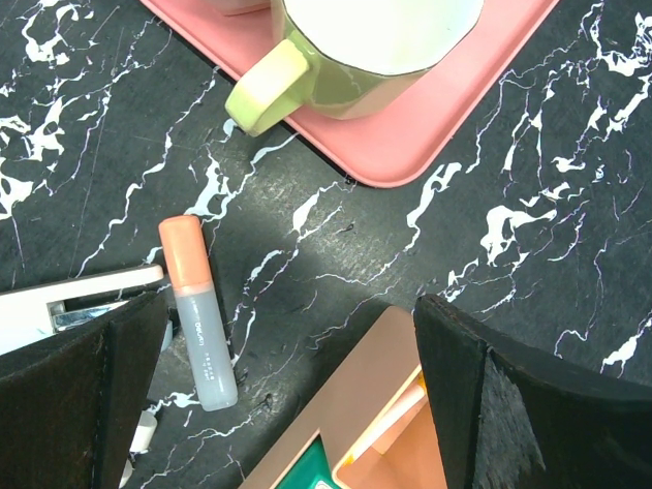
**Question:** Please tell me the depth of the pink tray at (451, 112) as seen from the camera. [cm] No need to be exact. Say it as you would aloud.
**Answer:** twenty-nine centimetres

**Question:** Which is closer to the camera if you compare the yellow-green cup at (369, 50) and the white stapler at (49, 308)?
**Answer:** the yellow-green cup

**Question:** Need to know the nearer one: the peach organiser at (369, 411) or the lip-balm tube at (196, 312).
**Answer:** the peach organiser

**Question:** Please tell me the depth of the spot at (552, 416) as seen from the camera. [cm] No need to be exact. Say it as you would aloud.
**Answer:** seven centimetres

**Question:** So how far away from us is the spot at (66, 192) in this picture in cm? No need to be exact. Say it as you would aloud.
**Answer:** twenty-six centimetres

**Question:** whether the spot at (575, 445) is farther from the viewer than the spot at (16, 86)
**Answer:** no

